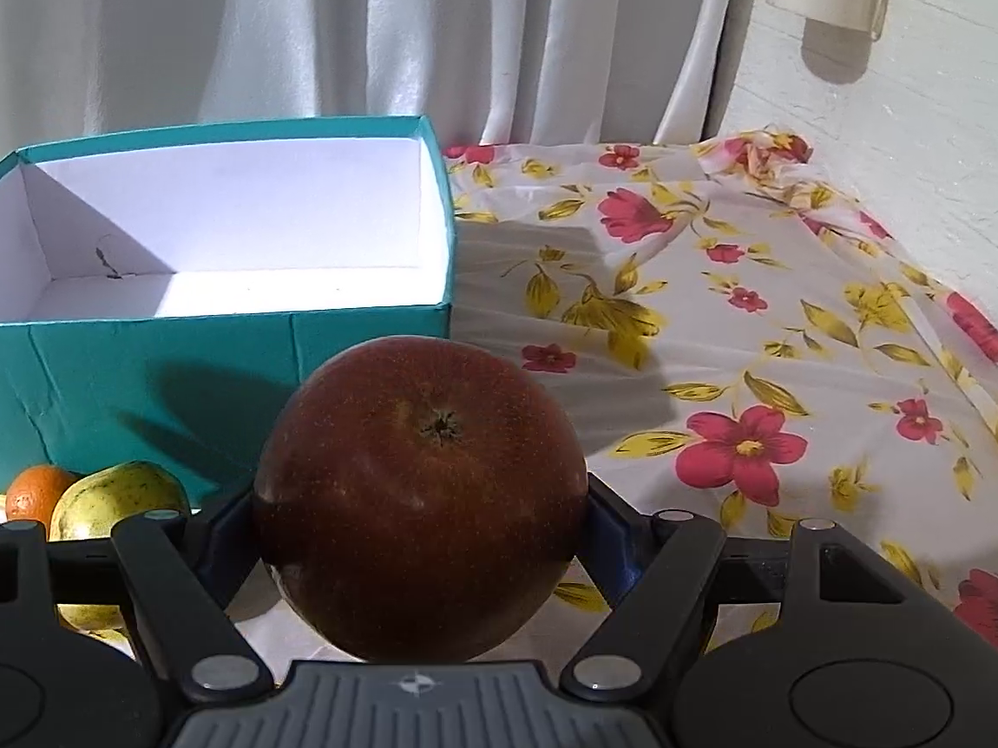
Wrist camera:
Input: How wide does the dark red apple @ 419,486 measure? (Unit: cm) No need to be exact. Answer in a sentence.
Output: The real-world width of the dark red apple @ 419,486 is close to 6 cm.
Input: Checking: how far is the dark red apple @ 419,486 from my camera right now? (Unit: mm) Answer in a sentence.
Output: Along the camera's viewing axis, the dark red apple @ 419,486 is 98 mm out.
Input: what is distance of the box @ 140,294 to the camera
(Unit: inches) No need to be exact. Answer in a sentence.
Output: Relative to the camera, the box @ 140,294 sits at a depth of 16 in.
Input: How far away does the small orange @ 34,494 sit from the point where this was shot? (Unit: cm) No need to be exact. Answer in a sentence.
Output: The estimated depth of the small orange @ 34,494 from the camera is 24 cm.
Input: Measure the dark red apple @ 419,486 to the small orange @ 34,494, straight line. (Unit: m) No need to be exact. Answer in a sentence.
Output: As the crow flies, the dark red apple @ 419,486 to the small orange @ 34,494 is 0.22 m.
